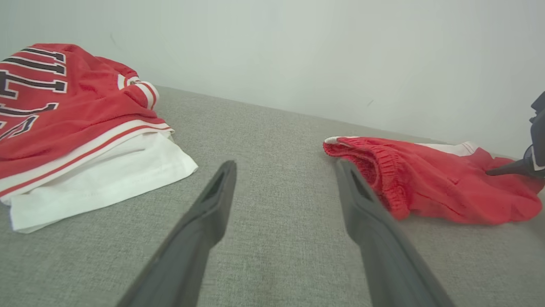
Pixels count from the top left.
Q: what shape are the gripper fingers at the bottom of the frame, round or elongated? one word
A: Elongated
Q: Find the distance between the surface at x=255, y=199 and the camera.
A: Roughly 0.231 meters.
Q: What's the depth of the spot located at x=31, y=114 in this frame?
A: Roughly 0.243 meters.
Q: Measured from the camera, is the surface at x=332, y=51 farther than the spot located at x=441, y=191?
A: Yes.
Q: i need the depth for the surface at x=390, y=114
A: Roughly 0.609 meters.
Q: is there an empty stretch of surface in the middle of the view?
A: Yes, it's clear there
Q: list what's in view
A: Two red and white pieces of clothing on a grey surface, a pale wall, two dark gripper fingers and part of another dark gripper at the right edge.
